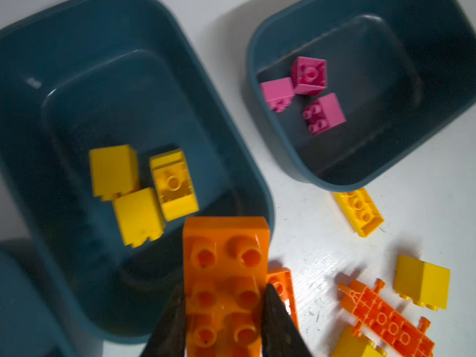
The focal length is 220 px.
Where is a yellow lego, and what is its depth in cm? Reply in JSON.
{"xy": [422, 280], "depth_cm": 23.0}
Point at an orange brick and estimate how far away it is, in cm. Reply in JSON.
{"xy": [225, 244], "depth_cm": 8.1}
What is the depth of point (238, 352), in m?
0.087
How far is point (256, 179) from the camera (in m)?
0.183
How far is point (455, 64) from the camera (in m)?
0.248
